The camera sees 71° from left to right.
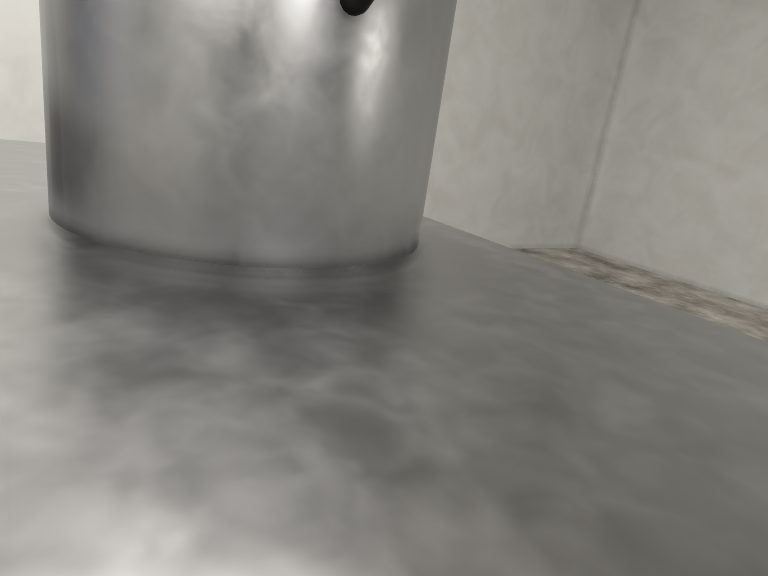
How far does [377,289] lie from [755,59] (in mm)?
5461

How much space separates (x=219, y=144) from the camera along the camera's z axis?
62.6 centimetres

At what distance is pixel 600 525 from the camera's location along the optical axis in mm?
299

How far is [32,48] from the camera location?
308.0 centimetres

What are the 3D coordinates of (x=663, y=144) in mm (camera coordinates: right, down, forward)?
(2755, -1414, 5341)

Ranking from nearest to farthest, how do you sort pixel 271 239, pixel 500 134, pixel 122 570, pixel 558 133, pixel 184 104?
pixel 122 570 → pixel 184 104 → pixel 271 239 → pixel 500 134 → pixel 558 133

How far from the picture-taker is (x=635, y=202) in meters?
5.617

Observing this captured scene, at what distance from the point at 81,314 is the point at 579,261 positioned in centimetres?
555.1

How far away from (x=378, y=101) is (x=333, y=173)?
10.8 centimetres

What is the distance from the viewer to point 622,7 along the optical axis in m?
5.427

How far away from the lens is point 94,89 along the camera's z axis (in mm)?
634

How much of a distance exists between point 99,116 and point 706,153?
18.312 ft

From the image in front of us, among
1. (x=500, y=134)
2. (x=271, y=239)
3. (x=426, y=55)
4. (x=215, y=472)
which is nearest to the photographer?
(x=215, y=472)

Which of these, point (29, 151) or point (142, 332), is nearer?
point (142, 332)

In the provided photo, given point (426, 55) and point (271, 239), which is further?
point (426, 55)

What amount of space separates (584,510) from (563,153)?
5827mm

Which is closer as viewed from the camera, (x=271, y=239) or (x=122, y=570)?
(x=122, y=570)

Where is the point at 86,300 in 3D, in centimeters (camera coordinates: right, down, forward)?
(-27.6, 1.2, 50.3)

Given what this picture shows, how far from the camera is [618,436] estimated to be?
39.5 cm

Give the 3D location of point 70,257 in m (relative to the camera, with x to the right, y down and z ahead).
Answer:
(-0.356, -0.035, 0.615)

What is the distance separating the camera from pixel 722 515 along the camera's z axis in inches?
12.68

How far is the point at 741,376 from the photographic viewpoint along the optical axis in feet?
1.786

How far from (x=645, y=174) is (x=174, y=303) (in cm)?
586.8
